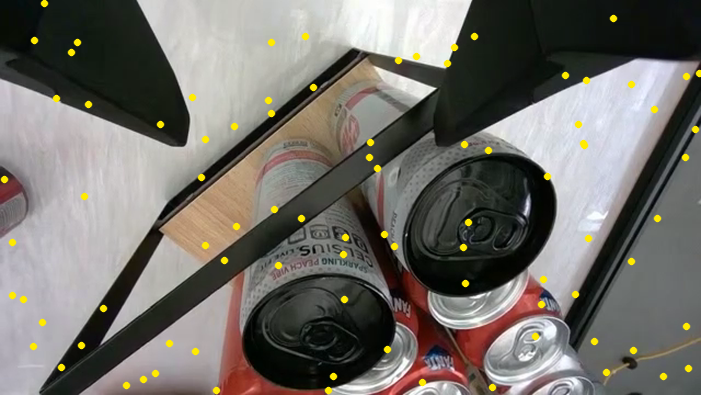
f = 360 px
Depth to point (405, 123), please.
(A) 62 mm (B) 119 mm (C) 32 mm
(B)
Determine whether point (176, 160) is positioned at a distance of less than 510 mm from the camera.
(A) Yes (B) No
(A)
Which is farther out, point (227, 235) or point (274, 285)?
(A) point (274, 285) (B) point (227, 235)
(B)
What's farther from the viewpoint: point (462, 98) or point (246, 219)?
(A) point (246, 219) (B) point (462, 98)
(A)
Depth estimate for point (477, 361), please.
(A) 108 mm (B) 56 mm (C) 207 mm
(C)
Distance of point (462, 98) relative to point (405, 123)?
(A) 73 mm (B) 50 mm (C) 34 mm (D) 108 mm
(C)
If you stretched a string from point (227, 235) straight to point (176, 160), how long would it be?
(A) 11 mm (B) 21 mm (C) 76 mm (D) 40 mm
(C)
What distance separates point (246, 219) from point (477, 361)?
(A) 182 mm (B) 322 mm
(A)
